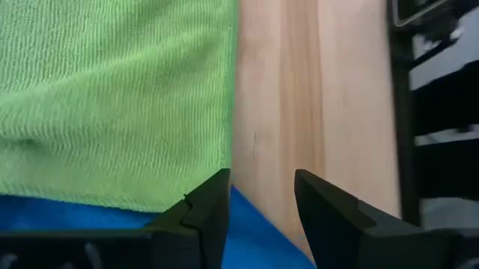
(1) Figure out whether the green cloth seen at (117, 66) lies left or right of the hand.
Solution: left
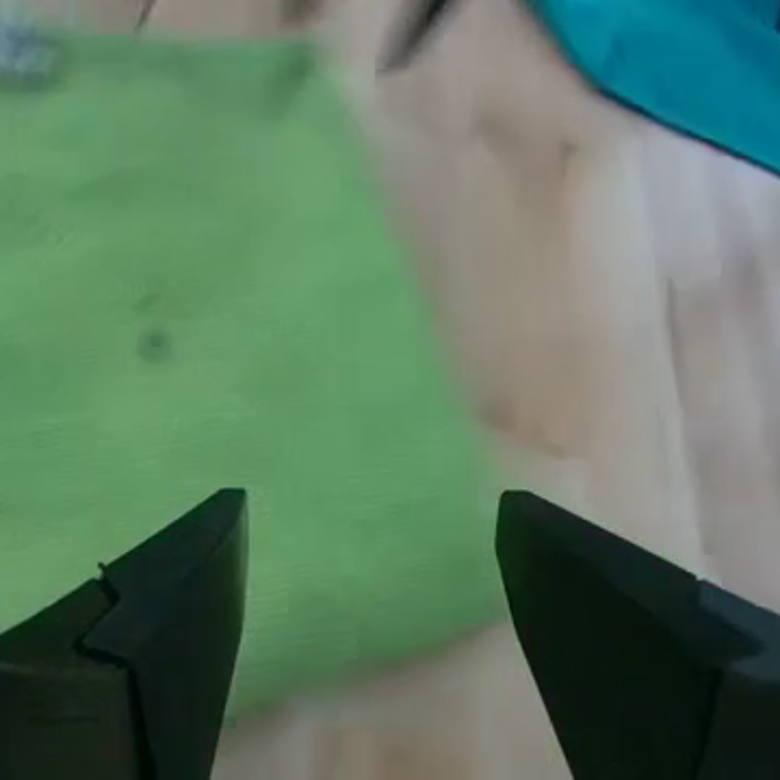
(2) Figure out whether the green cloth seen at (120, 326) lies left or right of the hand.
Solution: left
